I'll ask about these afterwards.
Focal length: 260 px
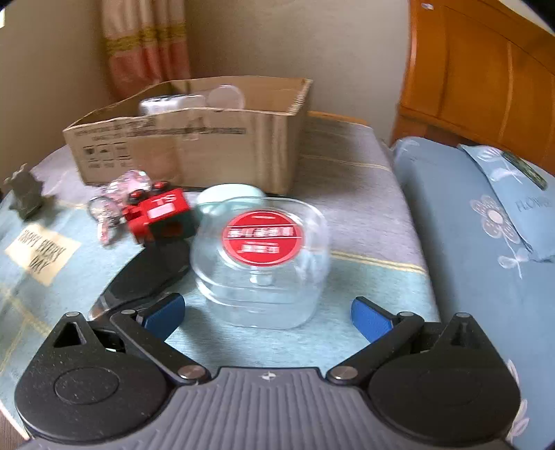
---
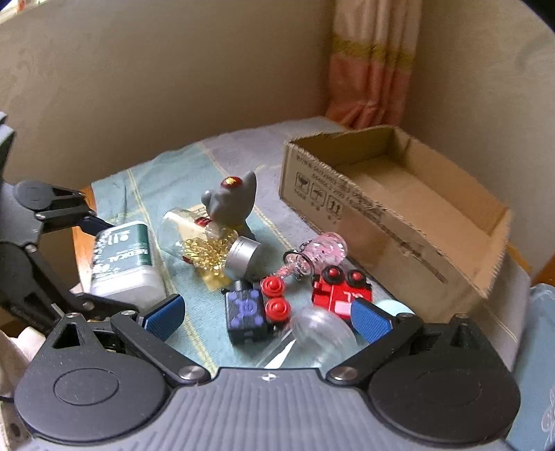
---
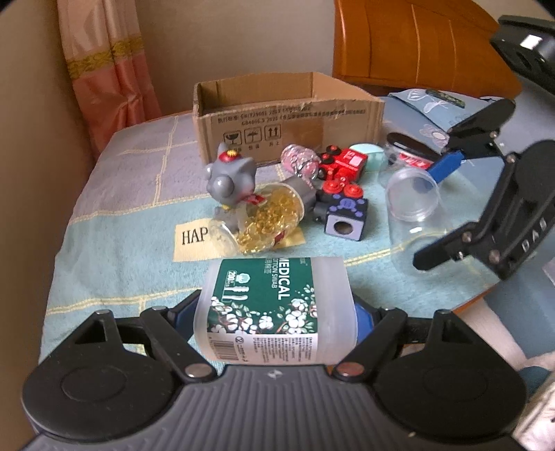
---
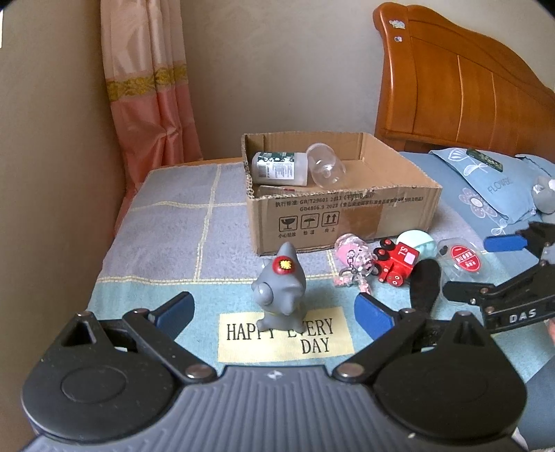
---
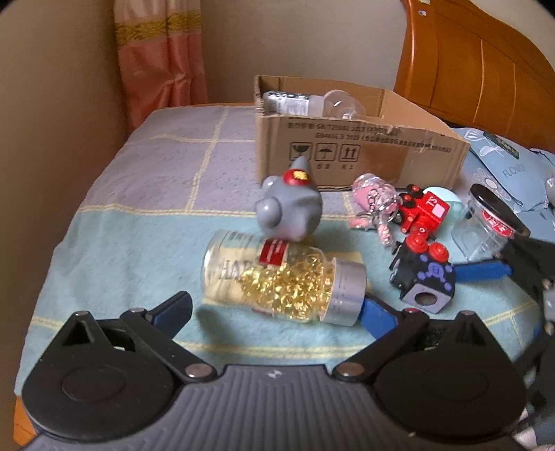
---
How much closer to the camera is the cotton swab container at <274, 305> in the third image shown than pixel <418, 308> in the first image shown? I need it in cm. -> 3
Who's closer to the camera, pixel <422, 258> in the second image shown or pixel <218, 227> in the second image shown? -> pixel <422, 258> in the second image shown
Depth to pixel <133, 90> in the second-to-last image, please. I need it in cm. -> 50
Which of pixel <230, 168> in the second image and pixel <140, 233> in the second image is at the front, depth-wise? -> pixel <140, 233> in the second image
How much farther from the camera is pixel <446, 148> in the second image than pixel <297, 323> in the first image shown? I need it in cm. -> 58
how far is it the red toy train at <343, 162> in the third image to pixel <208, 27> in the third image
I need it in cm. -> 87
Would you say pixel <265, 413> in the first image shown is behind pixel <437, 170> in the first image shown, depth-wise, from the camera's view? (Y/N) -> N
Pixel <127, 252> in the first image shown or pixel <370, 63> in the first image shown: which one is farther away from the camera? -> pixel <370, 63> in the first image shown
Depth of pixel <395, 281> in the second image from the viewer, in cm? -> 22
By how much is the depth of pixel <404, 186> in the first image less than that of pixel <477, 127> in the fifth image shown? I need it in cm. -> 20
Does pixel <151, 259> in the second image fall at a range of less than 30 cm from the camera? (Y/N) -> Y
